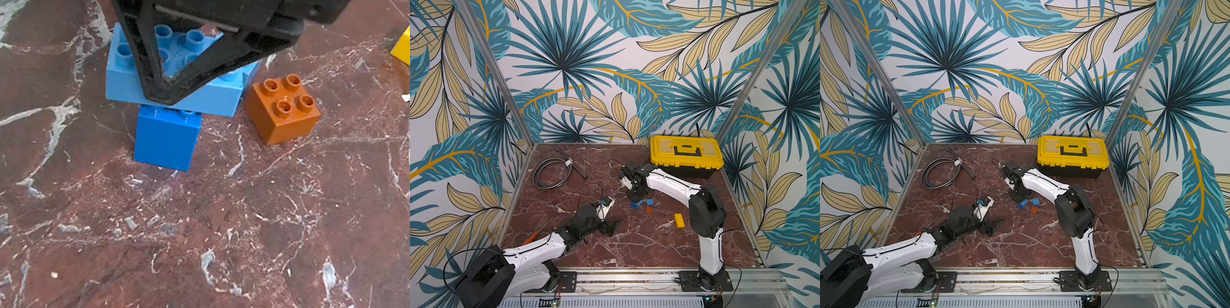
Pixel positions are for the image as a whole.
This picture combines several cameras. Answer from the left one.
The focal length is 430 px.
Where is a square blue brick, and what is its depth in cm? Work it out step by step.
Position in the image: (168, 137)
Opposite edges: (135, 133), (196, 142)
Size in the image = sqrt((196 - 135)^2 + (142 - 133)^2) = 62 px
Physical size: about 3.1 cm
Distance from the camera = focal length * physical size / size in the image = 430 * 3.1 / 62 = 21.5 cm
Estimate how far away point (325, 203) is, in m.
0.24
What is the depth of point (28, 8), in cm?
30.1
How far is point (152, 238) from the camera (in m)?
0.22
